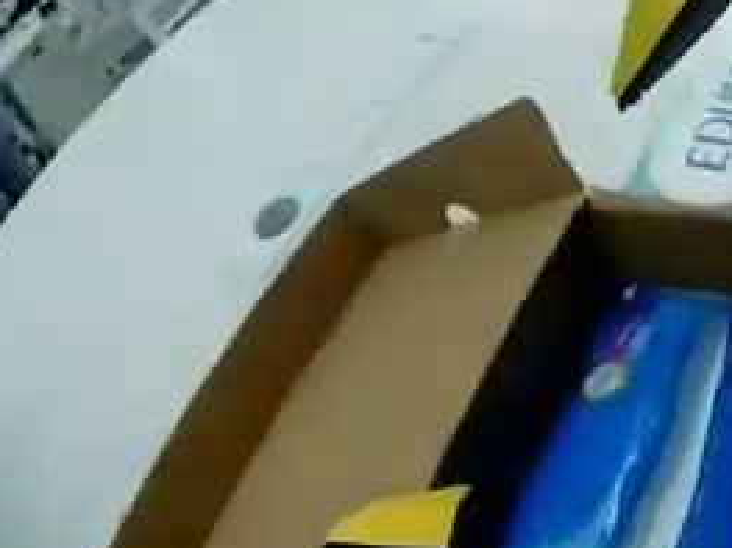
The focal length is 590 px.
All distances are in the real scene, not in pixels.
How much distance lies between pixel [699, 290] and pixel [157, 18], point to point? about 264.2 cm
How far back from the lens is pixel [218, 146]? about 53.4 cm
Could you check which is nearer to the camera, pixel [516, 168] or the cardboard shoe box at [279, 424]? pixel [516, 168]
Which object lies further away from the lens, the blue soft pack at [669, 468] or the white bench at [240, 118]? the white bench
closer one? pixel [407, 368] / pixel [288, 479] pixel [407, 368]
Give me the depth of pixel [210, 210]. about 46.9 cm
Is pixel [157, 18] or is pixel [699, 290] the farther one from the camera? pixel [157, 18]
